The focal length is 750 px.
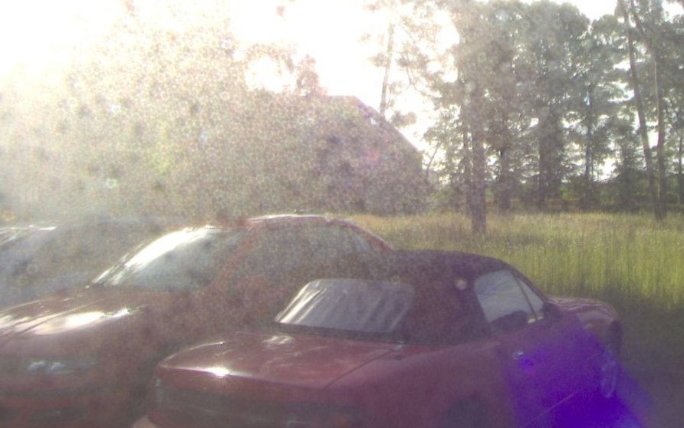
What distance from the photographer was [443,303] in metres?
3.86

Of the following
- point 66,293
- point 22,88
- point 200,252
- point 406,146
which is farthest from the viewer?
point 406,146

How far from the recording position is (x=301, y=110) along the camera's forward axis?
52.2ft

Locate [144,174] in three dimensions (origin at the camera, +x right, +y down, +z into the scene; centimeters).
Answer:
(-719, -139, 2886)

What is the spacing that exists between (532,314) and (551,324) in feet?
0.42

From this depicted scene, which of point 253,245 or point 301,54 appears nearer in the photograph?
point 253,245

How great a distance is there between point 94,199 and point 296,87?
191 feet

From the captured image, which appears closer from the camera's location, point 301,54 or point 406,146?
point 301,54

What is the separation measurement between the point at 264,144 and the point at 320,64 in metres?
2.32

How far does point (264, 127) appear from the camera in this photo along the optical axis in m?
17.4

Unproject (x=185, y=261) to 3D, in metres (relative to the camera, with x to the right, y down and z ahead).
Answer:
(-1.43, 0.42, 7.24)

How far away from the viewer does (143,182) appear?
28.9 m

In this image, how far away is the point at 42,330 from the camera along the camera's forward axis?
500 centimetres

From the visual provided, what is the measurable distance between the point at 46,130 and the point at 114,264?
34.7 meters

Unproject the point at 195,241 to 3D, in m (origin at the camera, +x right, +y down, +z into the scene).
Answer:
(-1.17, 0.21, 6.35)

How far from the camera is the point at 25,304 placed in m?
5.63

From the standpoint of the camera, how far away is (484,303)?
159 inches

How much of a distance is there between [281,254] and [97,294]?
162 centimetres

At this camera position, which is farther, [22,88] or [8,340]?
[22,88]

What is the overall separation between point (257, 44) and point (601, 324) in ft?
37.1

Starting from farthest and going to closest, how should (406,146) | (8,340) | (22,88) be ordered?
(406,146) → (22,88) → (8,340)

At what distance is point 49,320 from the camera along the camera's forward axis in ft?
16.8

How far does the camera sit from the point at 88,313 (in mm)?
5143
